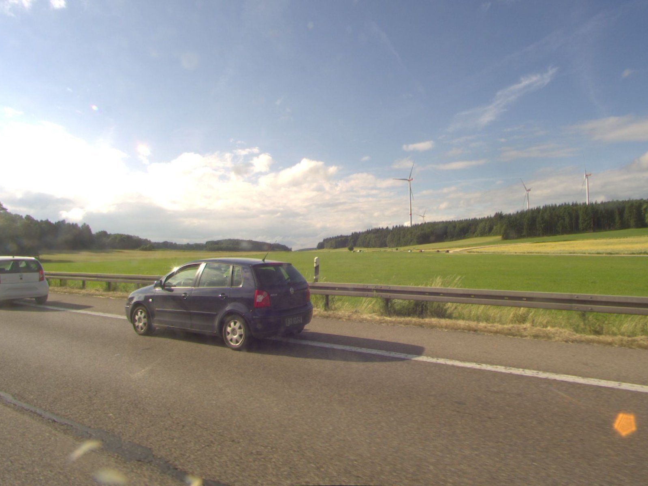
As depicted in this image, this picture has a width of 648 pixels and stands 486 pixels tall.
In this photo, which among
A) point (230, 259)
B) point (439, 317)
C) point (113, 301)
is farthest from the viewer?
point (113, 301)

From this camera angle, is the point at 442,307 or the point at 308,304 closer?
the point at 308,304

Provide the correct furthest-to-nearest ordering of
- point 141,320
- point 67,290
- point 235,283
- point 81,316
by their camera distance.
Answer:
point 67,290 > point 81,316 > point 141,320 > point 235,283

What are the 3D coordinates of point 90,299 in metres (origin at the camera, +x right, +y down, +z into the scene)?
(-7.93, 1.84, 13.78)

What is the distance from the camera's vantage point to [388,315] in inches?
363

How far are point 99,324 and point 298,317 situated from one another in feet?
16.8

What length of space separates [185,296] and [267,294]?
1724mm

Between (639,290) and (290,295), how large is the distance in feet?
114

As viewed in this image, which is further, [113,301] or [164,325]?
[113,301]

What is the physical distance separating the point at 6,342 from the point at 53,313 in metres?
3.75

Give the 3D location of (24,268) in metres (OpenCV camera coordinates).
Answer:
(-9.23, 0.75, 12.61)

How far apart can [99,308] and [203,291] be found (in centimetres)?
663

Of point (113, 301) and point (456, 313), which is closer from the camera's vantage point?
point (456, 313)

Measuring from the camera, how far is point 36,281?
41.0 feet

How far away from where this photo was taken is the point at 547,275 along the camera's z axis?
153 feet

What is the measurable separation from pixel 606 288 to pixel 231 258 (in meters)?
34.8

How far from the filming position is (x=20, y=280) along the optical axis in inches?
480

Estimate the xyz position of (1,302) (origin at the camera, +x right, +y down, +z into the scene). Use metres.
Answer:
(-10.35, 1.83, 13.12)

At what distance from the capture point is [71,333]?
25.5 ft

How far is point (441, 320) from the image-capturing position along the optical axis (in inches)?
333

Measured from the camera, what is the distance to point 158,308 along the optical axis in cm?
737

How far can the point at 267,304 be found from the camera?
6110 mm

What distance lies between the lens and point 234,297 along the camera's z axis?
637 centimetres
